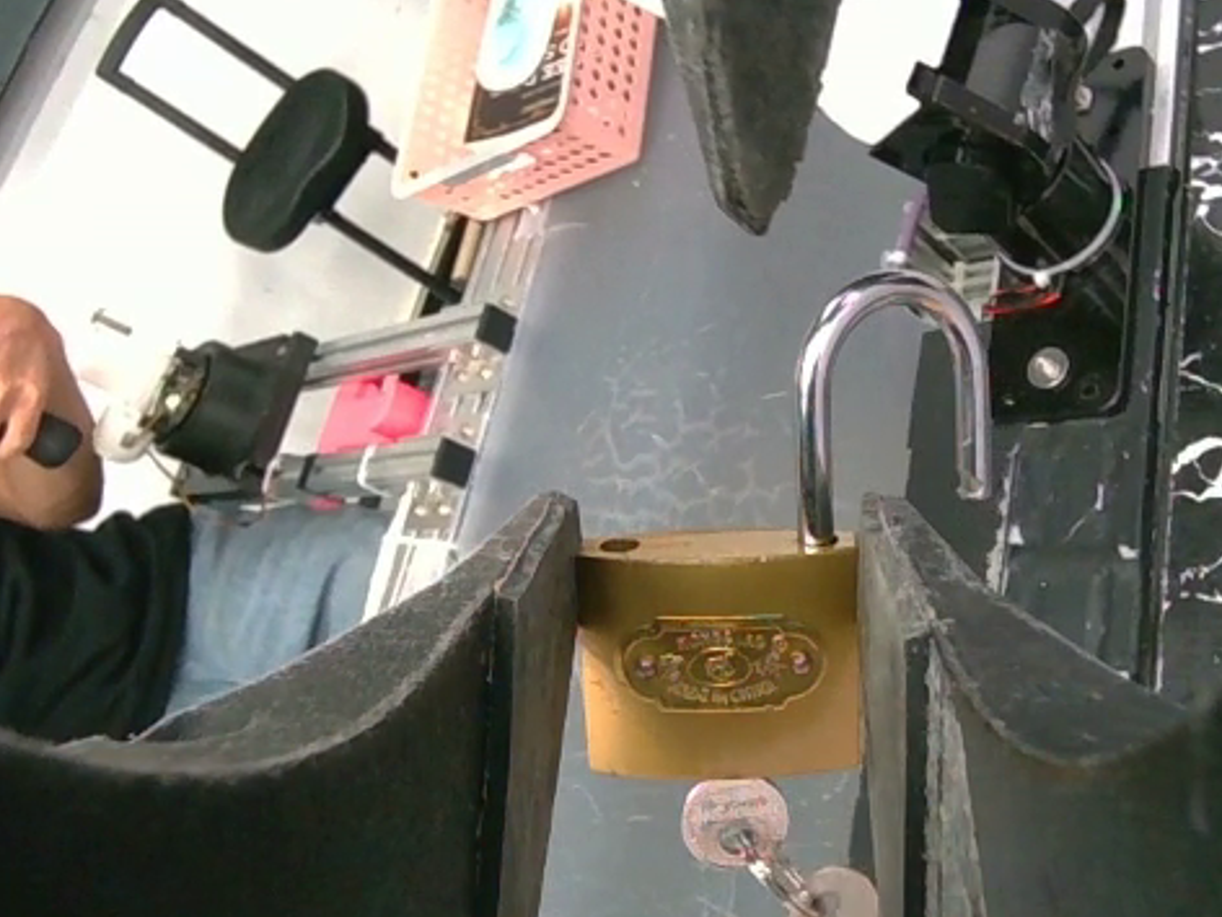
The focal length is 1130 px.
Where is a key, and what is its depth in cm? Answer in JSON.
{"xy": [733, 822], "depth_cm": 15.4}
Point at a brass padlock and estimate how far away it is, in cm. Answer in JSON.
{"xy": [718, 610], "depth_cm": 14.2}
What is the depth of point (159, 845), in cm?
4.6
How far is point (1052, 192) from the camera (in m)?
0.478
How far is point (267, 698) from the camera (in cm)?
8.0
